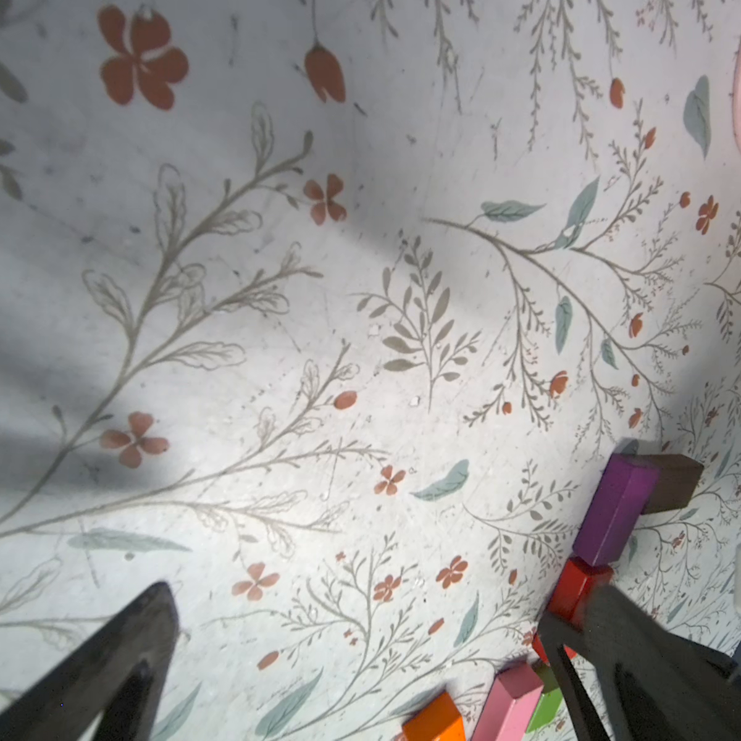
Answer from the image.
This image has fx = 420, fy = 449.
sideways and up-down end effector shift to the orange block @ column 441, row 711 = 0.029 m to the right and 0.156 m down
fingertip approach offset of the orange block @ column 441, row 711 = 0.055 m
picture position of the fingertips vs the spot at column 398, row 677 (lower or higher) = higher
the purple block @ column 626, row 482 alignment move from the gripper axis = 0.128 m to the right and 0.061 m down
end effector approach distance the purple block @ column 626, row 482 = 0.109 m
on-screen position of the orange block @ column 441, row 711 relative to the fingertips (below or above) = below
